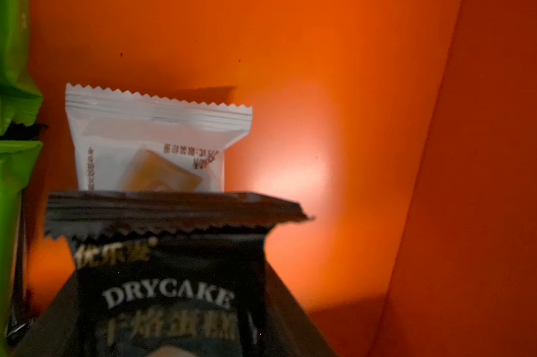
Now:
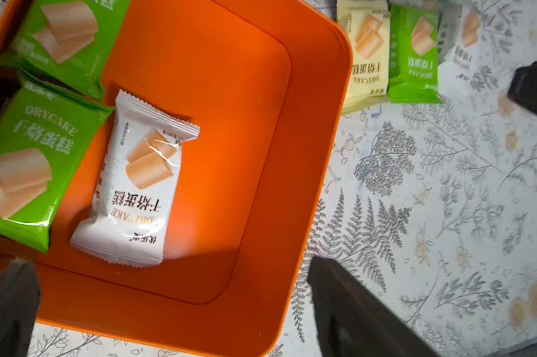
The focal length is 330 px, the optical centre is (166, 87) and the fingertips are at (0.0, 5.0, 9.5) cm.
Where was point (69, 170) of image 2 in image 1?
out of view
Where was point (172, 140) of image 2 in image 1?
[188, 160]
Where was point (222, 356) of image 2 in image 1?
out of view
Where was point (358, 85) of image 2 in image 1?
out of view
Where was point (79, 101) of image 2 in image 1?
out of view
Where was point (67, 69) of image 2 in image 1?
out of view
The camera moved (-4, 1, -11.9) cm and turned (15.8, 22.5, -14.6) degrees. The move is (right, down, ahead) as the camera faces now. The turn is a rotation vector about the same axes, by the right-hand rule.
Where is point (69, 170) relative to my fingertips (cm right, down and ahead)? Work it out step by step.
Same point in image 1: out of view, so can't triangulate
Depth by eye ≈ 16.7 cm
Right of the camera ≈ -4.9 cm
Down from the camera ≈ 4.0 cm
Offset = (right, down, depth) − fingertips = (-4.9, 4.0, 16.7) − (0.0, 5.0, 9.5) = (-4.9, -1.0, 7.2) cm
If I closed now, would that point be between the fingertips? no
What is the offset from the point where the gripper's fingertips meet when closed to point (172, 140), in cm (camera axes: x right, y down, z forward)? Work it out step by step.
Same point in image 1: (188, 160)
Lens distortion: small
With the camera's turn undone = (188, 160) rotated by (-15.8, -22.5, 14.6) degrees = (13, 259)
Parallax in x = 13 − 172 = -159 px
Pixels from centre = 13 − 166 = -153 px
Depth = (focal length × move right − pixels from centre × move ahead) ÷ parallax = (330 × (-4) − (-153) × (-11.9)) ÷ (-159) = (-1320 − 1820.7) ÷ (-159) = -3140.7 ÷ (-159) = 19.8 cm
Right of the camera ≈ 0.4 cm
Down from the camera ≈ 2.9 cm
Offset = (right, down, depth) − fingertips = (0.4, 2.9, 19.8) − (0.0, 5.0, 9.5) = (0.4, -2.1, 10.3) cm
If I closed now, would that point be between the fingertips? no
